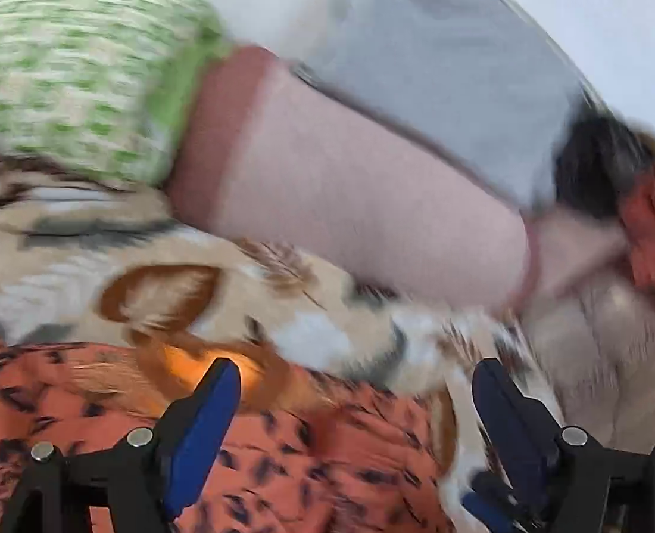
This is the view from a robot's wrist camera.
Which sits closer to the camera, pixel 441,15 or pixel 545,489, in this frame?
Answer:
pixel 545,489
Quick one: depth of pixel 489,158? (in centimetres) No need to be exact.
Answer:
66
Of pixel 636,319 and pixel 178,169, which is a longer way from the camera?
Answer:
pixel 636,319
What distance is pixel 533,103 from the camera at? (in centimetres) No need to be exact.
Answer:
62
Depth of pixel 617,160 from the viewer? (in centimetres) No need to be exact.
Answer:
65
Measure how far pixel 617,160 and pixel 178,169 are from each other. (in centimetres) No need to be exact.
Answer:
93
